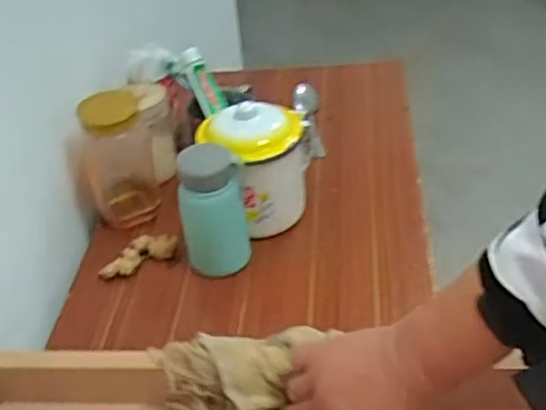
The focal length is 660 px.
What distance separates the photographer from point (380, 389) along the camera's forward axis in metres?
0.444

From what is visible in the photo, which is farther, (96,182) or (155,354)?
(96,182)

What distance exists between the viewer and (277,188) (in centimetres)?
77.1

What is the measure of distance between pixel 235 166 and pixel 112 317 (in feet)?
0.793

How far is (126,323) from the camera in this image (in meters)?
0.781

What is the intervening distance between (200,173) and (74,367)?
23.6cm

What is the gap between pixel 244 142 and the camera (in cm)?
73.5

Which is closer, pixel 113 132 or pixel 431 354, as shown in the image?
pixel 431 354

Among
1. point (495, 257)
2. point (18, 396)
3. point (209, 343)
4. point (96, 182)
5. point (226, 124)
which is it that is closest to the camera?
point (495, 257)

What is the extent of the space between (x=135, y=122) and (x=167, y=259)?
0.552ft

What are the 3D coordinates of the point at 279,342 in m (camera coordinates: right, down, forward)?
(0.005, 0.116, 0.551)

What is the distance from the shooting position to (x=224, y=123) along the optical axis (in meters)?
0.759

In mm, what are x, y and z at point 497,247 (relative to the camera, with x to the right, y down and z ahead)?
(139, 27, 409)

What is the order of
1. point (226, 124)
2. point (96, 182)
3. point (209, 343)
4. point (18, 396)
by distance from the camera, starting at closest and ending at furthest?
1. point (209, 343)
2. point (18, 396)
3. point (226, 124)
4. point (96, 182)

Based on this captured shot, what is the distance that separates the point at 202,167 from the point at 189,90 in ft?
0.919

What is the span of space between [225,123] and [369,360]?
0.386 m

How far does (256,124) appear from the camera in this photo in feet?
2.522

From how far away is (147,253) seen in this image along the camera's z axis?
0.796 metres

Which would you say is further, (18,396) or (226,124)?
(226,124)

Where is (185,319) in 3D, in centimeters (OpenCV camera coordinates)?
(-10.5, 13.7, 78.5)

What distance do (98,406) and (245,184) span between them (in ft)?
0.959

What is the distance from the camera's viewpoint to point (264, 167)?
0.744 meters

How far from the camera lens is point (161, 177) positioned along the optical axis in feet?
3.041
